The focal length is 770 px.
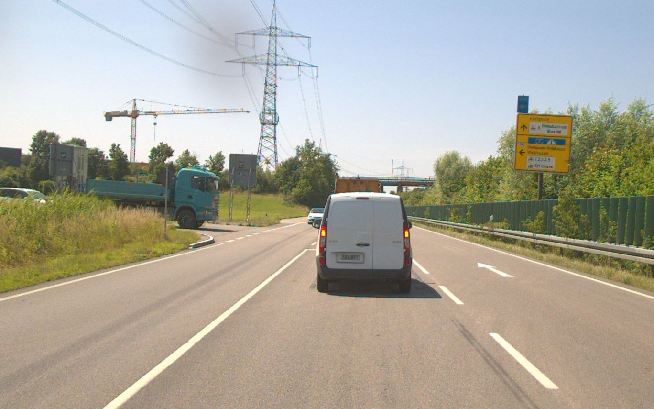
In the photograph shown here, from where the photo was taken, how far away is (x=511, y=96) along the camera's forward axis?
34.7m

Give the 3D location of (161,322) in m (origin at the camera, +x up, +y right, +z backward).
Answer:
(-1.49, -2.20, -10.42)

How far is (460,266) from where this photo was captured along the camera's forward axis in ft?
67.5

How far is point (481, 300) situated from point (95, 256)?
11541 mm

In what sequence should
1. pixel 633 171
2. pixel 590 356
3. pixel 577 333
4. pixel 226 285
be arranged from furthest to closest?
1. pixel 633 171
2. pixel 226 285
3. pixel 577 333
4. pixel 590 356

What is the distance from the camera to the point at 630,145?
3031cm

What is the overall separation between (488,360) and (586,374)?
3.36 feet

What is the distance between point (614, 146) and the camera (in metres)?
31.2

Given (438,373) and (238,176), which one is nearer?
(438,373)

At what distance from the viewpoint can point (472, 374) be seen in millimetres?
7143

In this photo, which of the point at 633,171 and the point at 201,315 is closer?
the point at 201,315

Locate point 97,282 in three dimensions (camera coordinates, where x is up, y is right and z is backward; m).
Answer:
(-1.48, -4.52, -15.51)

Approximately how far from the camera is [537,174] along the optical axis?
40.0 m

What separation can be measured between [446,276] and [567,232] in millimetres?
9262

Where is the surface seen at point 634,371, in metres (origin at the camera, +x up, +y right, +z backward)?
(-1.54, 2.96, -7.30)

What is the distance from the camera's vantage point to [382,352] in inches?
324

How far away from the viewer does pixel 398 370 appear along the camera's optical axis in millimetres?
7431

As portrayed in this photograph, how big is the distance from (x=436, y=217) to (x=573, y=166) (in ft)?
98.1

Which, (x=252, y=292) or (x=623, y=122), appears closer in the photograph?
(x=252, y=292)

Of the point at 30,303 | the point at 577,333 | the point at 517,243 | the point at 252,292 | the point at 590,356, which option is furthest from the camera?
the point at 517,243

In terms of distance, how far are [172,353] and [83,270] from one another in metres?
10.3

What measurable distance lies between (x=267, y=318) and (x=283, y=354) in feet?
8.02

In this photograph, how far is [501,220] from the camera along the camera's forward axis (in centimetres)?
3662
